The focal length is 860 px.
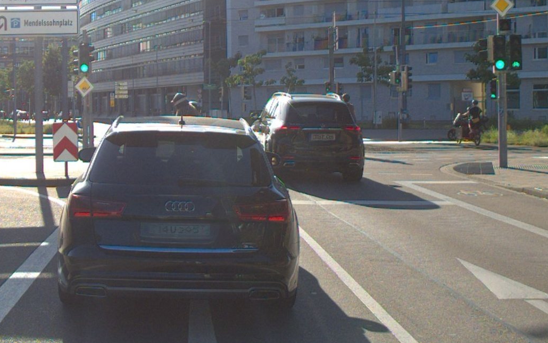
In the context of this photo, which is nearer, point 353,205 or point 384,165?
point 353,205

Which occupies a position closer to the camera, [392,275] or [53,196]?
[392,275]

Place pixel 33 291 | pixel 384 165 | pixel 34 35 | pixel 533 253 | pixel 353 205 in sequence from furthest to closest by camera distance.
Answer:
pixel 384 165 > pixel 34 35 > pixel 353 205 > pixel 533 253 > pixel 33 291

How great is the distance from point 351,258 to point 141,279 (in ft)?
12.2

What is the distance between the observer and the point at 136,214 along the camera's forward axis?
19.3ft

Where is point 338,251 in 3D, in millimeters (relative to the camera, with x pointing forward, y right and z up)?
(9457, 686, -821)

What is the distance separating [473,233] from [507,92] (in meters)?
64.3

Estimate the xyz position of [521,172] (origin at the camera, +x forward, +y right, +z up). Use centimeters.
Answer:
(1962, 547, 0)

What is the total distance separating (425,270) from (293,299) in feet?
9.33

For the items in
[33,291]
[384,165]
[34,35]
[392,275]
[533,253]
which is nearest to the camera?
[33,291]

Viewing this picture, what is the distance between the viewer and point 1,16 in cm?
1787

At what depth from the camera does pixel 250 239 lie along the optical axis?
5.97 meters

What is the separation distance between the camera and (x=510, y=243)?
34.0ft

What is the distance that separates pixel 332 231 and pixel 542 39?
74030mm

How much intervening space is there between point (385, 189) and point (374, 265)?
791 cm

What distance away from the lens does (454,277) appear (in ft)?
27.3

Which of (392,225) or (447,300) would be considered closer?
(447,300)

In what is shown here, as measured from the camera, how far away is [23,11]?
58.8 feet

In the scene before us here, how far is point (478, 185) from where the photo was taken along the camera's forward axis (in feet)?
57.0

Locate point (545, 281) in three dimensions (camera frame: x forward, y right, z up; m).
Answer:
(8.14, 2.46, -0.94)

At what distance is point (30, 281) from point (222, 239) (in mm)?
2500

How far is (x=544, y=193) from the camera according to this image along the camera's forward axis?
51.8 ft

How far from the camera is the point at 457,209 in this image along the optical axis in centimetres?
1374
